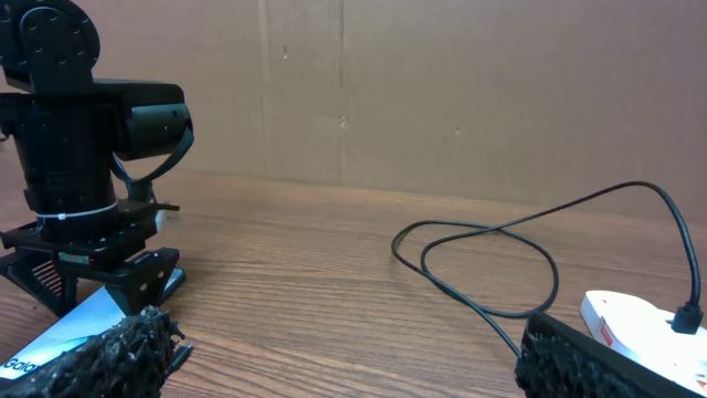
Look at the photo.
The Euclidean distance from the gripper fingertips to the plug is 33.1 centimeters.
